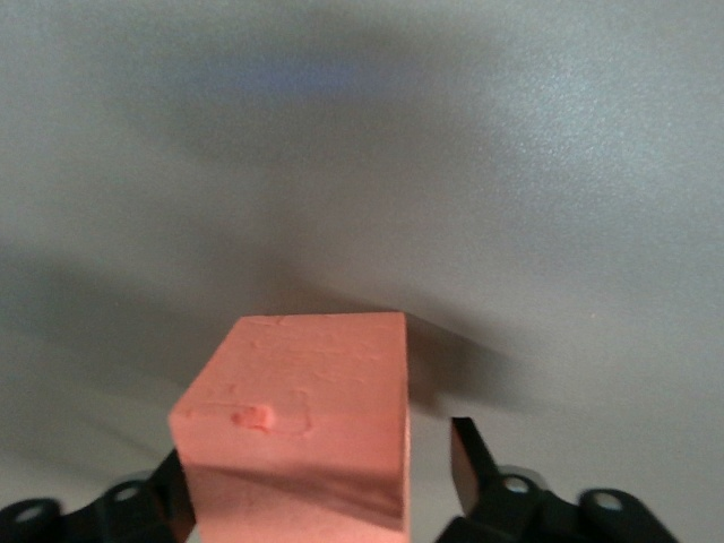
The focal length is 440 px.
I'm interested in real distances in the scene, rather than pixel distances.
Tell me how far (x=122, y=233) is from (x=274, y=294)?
0.188 ft

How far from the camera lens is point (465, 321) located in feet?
0.498

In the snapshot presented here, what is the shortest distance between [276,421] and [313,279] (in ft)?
0.196

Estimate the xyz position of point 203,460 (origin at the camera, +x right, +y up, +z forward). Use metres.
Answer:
(-0.041, -0.047, 0.109)

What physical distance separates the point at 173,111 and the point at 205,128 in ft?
0.036

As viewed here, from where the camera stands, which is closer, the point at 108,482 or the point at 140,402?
the point at 140,402

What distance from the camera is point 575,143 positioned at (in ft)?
0.417

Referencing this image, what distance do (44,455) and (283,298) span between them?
145 mm

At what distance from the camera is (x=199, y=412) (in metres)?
0.104

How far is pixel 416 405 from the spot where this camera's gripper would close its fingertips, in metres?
0.032

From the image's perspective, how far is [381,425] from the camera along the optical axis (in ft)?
0.331

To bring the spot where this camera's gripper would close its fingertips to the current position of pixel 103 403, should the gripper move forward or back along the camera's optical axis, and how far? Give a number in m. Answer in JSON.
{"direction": "forward", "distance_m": 0.019}

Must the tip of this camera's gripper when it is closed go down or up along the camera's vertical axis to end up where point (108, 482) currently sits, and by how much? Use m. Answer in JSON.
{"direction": "down", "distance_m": 0.037}

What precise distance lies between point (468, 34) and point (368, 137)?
0.039 m

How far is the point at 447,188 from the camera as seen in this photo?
13.6cm

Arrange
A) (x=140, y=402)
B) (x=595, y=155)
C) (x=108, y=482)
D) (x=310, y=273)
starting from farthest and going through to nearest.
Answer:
(x=108, y=482)
(x=140, y=402)
(x=310, y=273)
(x=595, y=155)

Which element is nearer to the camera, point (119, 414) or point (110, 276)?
point (110, 276)

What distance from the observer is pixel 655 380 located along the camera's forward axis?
15.2 cm

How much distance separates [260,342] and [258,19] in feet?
0.309

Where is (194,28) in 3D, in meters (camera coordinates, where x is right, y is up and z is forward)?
(-0.050, 0.071, 0.126)

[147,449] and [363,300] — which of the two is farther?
[147,449]

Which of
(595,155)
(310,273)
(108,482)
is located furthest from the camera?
(108,482)

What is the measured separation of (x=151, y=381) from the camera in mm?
176

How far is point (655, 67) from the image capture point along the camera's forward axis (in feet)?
0.387

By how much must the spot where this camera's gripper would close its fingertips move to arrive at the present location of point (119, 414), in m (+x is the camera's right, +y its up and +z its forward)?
(-0.093, 0.000, 0.020)

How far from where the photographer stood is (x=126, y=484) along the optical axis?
0.113 metres

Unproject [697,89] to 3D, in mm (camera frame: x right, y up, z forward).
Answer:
(91, 50, 119)
